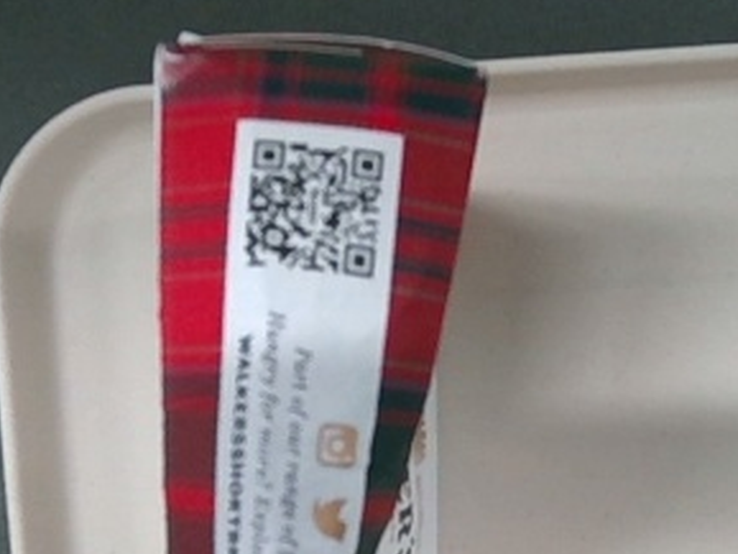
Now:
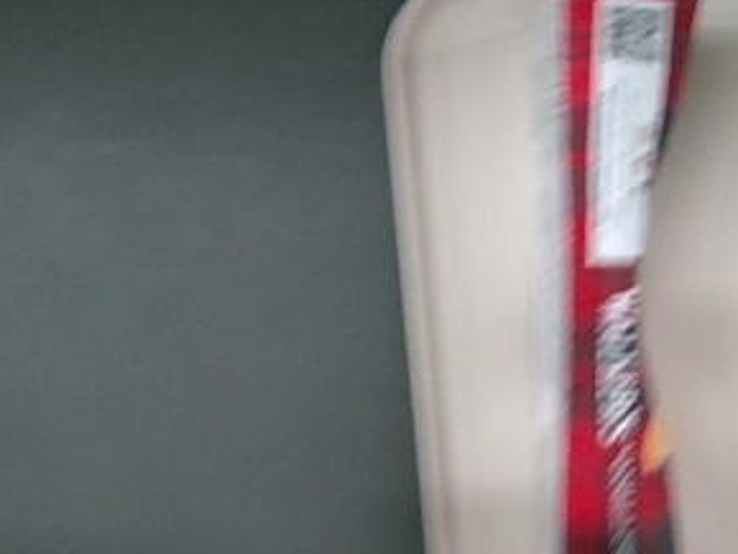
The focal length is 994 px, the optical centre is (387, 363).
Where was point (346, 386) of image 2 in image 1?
out of view
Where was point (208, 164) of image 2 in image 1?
out of view
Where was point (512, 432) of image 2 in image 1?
out of view
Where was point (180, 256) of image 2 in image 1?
out of view
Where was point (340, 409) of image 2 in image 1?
out of view
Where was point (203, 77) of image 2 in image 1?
out of view
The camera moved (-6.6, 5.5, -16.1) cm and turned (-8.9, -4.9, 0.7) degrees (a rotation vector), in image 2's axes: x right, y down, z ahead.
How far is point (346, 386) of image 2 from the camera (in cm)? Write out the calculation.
Same point in image 1: out of view, so can't triangulate
Depth: about 39.9 cm
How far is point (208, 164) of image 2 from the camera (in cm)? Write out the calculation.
Same point in image 1: out of view, so can't triangulate
Depth: about 38.8 cm
